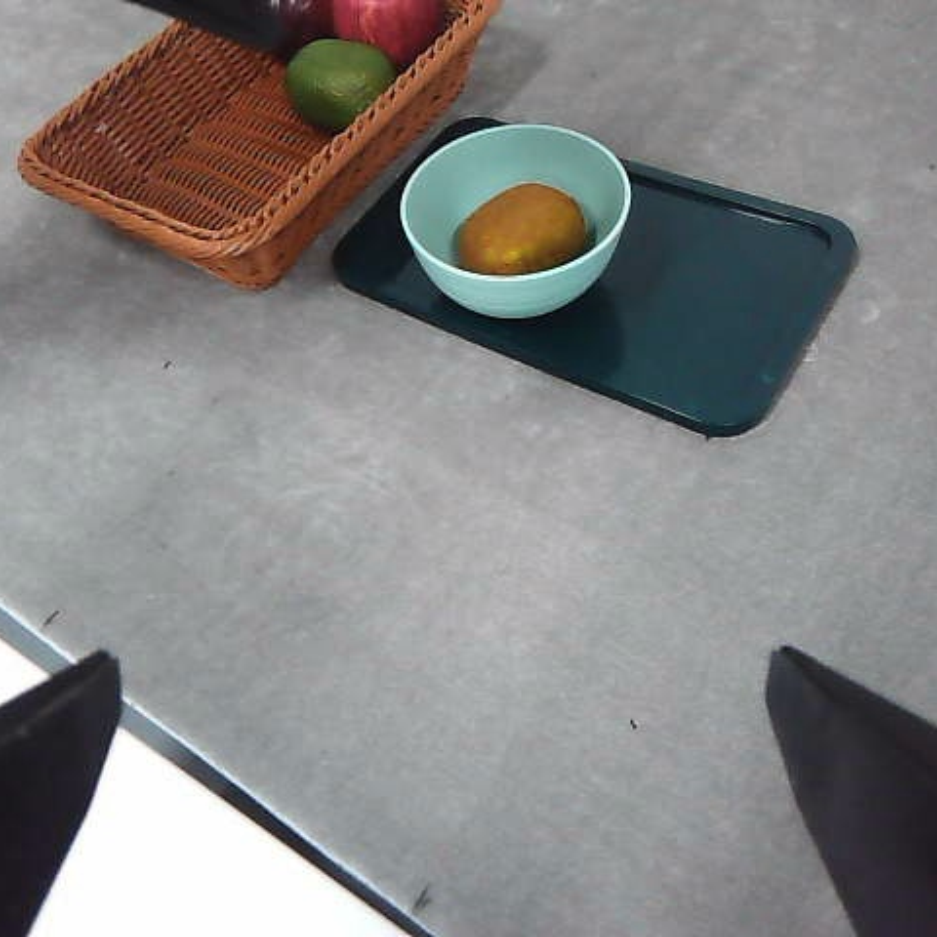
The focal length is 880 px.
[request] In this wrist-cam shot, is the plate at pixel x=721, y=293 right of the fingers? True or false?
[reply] true
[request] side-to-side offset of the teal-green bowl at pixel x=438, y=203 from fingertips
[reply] left by 3 millimetres
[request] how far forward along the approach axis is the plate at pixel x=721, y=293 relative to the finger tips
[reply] 375 millimetres
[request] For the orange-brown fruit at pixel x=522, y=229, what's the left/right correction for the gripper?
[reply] right by 41 millimetres
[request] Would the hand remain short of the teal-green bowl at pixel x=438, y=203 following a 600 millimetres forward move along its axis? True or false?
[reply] false
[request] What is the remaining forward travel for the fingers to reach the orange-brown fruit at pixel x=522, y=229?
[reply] 372 millimetres
